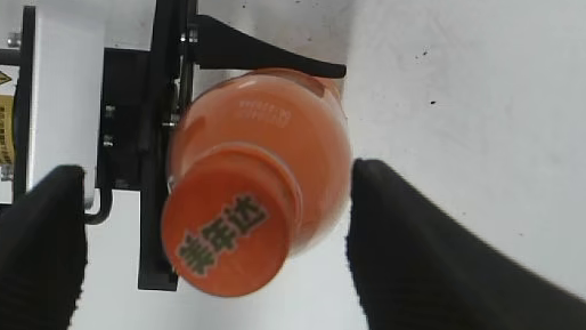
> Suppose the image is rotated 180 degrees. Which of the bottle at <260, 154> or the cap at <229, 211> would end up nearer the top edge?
The cap
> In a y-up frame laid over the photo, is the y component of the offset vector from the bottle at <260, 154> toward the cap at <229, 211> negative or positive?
Negative
